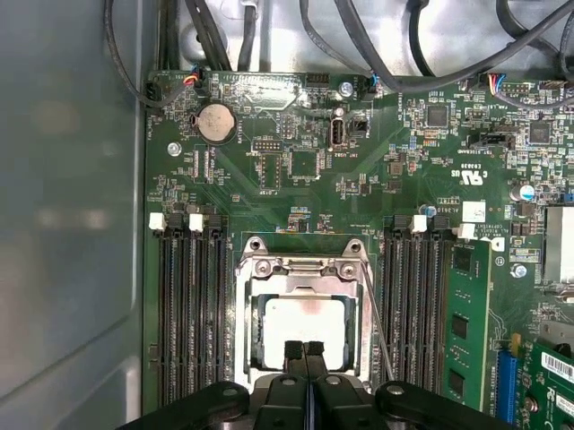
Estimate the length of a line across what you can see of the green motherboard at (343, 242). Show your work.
Real size ≈ 22.6 cm
Edges: (145, 241), (547, 244)
Apparent size = sqrt((547 - 145)^2 + (244 - 241)^2) = 402 px
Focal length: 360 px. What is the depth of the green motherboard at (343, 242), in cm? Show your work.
Distance from the camera = focal length * real size / apparent size = 360 * 22.6 / 402 = 20.2 cm
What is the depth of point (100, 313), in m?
0.159
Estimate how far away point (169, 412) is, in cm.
9.5
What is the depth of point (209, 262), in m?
0.197
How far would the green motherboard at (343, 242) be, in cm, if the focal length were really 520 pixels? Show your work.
Distance from the camera = focal length * real size / apparent size = 520 * 22.6 / 402 = 29.2 cm
